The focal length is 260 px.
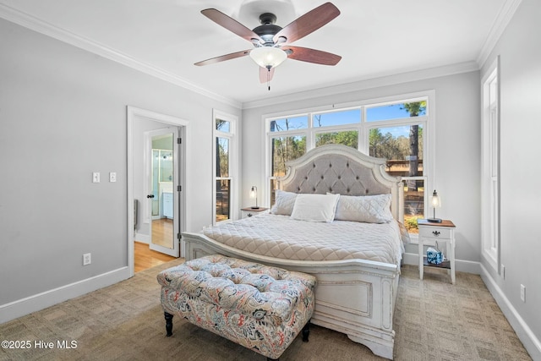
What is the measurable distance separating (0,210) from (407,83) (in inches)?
190

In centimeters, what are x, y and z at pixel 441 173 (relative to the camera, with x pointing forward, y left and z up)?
(347, -233, 9)

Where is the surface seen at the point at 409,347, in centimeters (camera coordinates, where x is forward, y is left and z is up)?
(188, -103, -123)

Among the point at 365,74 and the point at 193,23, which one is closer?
the point at 193,23

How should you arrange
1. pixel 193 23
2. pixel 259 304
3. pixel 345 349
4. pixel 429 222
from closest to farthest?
pixel 259 304 < pixel 345 349 < pixel 193 23 < pixel 429 222

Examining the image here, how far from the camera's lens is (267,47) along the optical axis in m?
2.16

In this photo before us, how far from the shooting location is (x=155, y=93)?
350 cm

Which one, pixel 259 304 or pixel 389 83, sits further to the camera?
pixel 389 83

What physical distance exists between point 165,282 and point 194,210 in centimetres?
223

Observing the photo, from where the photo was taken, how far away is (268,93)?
4566 mm

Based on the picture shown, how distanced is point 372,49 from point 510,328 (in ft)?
9.78

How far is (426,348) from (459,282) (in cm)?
159

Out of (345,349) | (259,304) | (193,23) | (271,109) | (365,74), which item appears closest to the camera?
(259,304)

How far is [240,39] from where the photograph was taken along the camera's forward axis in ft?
8.96

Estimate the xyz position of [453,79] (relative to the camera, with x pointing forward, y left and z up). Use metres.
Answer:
(3.40, -2.44, 1.34)

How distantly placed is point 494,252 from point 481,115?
65.1 inches

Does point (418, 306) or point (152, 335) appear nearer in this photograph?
point (152, 335)

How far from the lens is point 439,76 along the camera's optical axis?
346 centimetres

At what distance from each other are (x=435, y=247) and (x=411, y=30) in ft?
8.59

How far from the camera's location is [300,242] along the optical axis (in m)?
2.30

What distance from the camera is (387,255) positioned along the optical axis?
1.97m

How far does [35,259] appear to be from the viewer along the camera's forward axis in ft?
7.90

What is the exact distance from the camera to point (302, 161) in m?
4.30
